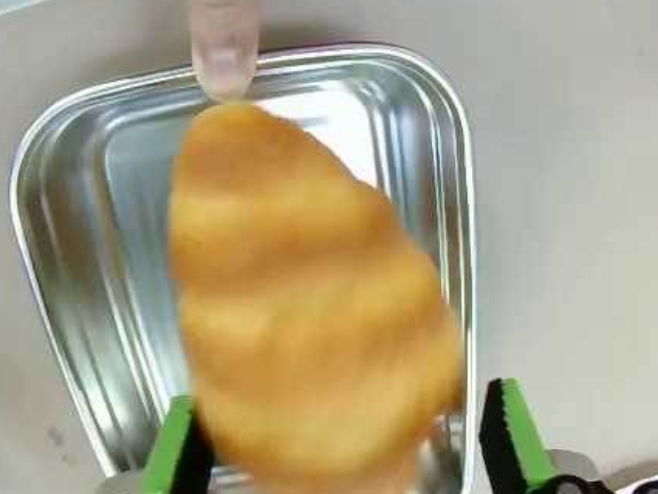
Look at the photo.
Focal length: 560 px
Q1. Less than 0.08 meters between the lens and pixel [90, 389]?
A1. no

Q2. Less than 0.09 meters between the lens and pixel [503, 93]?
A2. no

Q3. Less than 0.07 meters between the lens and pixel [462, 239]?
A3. no

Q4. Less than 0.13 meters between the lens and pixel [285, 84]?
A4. no

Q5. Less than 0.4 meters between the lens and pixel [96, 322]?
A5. yes

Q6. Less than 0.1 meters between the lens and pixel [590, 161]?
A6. no

